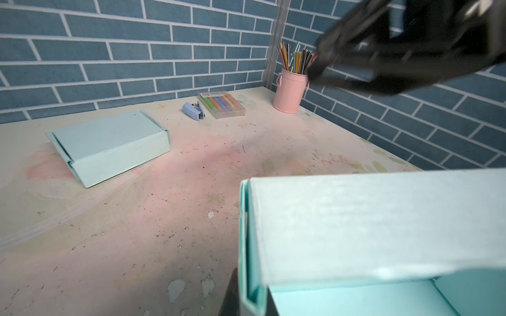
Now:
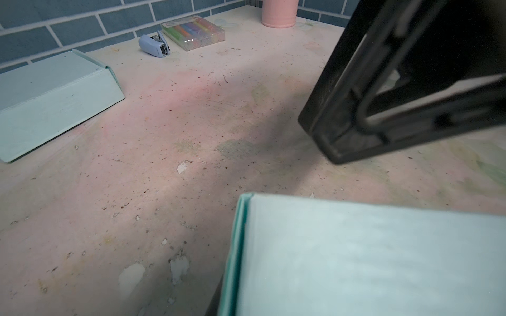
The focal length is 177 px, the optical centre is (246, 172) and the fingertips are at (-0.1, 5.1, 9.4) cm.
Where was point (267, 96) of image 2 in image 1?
[273, 169]
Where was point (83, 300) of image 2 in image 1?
[144, 299]
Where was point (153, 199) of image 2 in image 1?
[191, 235]
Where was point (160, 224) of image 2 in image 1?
[195, 254]
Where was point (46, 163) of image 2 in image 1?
[114, 193]
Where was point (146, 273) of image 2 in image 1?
[186, 287]
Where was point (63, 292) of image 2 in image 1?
[131, 291]
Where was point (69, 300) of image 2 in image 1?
[135, 297]
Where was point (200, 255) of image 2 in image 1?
[222, 280]
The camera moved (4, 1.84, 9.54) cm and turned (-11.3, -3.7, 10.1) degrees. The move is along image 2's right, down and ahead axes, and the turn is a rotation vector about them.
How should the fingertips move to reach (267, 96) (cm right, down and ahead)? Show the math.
Same point in image 1: (273, 169)
Lens distortion: small, but non-square pixels can throw off triangulation
Estimated depth ≈ 27.6 cm
Right of the camera ≈ 3.4 cm
Down from the camera ≈ -11.1 cm
Offset = (right, down, depth) - fingertips = (3.4, -11.1, 27.6) - (-0.1, 5.1, 9.4) = (3.5, -16.2, 18.2) cm
Between the fingers? no
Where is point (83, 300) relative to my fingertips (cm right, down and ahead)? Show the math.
Same point in image 1: (144, 299)
Lens distortion: small
With the camera's turn undone = (144, 299) rotated by (11.3, 3.7, -10.1) degrees = (187, 262)
Parallax in x = 187 - 83 = 104 px
Pixels from centre = 187 - 246 = -59 px
Depth = (focal length * move right - pixels from centre * move ahead) / parallax = (177 * 4 - (-59) * 9.54) / 104 = (708 - (-562.86)) / 104 = 1270.86 / 104 = 12.2 cm
Right of the camera ≈ -11.3 cm
Down from the camera ≈ 8.2 cm
Offset = (right, down, depth) - fingertips = (-11.3, 8.2, 12.2) - (-0.1, 5.1, 9.4) = (-11.2, 3.1, 2.8) cm
Between the fingers? no
